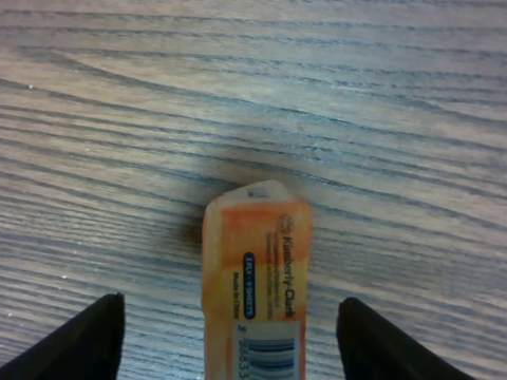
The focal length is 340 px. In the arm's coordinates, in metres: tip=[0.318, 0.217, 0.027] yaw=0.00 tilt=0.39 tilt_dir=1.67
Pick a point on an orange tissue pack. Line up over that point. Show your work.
Orange tissue pack: pixel (256, 285)
Going straight down, the gripper lands at: (232, 314)
Gap right in the image ≈ 0.006 m
Gap up in the image ≈ 0.014 m
Image right, in the arm's axes = (cos(yaw), sin(yaw)) = (cos(0.00), sin(0.00)) = (1.000, 0.000)
Image up, in the arm's axes = (-sin(yaw), cos(yaw)) = (0.000, 1.000)
Move = gap right * image right + gap up * image up = 0.006 * (1.000, 0.000) + 0.014 * (0.000, 1.000) = (0.006, 0.014) m
Goal = tip + move = (0.318, 0.217) + (0.006, 0.014) = (0.324, 0.231) m
Distance to move = sqrt(0.006^2 + 0.014^2) = 0.015 m
Lined up before moving (within 0.02 m)? 0.015 < 0.02, so yes
